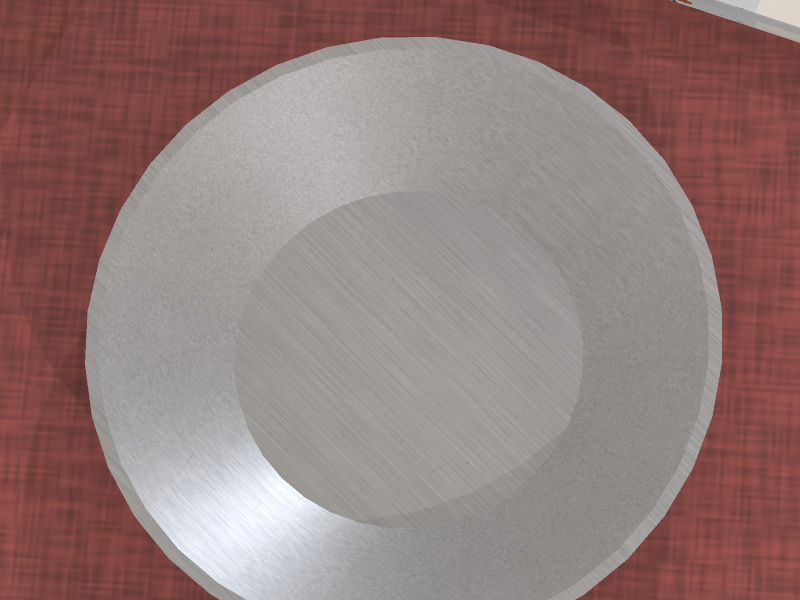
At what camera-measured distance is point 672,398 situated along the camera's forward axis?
785mm

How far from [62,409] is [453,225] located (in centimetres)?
10.0

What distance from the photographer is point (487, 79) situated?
0.809 metres

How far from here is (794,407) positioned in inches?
31.50

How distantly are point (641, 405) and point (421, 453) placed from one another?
0.170ft

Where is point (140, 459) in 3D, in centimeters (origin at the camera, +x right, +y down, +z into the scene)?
(-5.8, 3.6, 79.1)

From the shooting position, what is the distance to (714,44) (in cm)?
82.7

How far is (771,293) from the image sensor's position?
2.651ft

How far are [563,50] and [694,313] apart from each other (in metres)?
0.079

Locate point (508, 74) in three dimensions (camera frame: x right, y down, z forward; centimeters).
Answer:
(2.5, -5.2, 80.7)

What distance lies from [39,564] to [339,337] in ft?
0.283

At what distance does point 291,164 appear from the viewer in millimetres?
816

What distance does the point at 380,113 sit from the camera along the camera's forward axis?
32.07 inches

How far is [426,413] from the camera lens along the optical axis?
0.803 m
